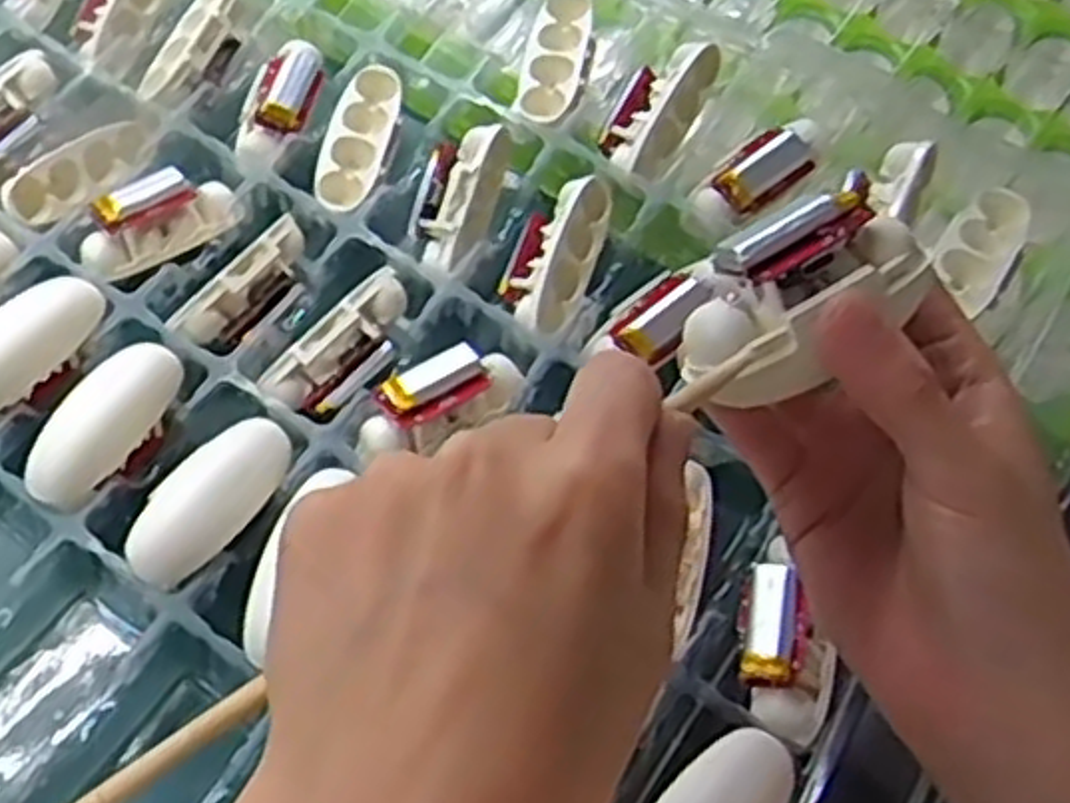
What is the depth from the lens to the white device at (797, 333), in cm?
27.3
